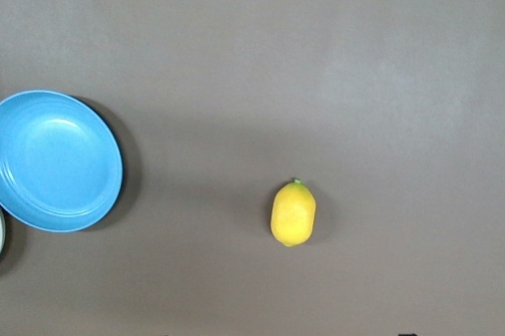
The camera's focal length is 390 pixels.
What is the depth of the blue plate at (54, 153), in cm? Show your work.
True size: about 19.7 cm
Edges: (55, 92), (55, 230)
Size in the image = 230 - 92 = 138 px
Depth = focal length * true size / size in the image = 390 * 19.7 / 138 = 55.7 cm
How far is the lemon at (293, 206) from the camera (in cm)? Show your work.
True size: about 9.1 cm
Edges: (288, 246), (298, 180)
Size in the image = sqrt((298 - 288)^2 + (246 - 180)^2) = 67 px
Depth = focal length * true size / size in the image = 390 * 9.1 / 67 = 53.0 cm
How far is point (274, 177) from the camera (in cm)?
55.8
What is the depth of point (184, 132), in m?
0.55
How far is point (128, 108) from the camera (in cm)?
54.1
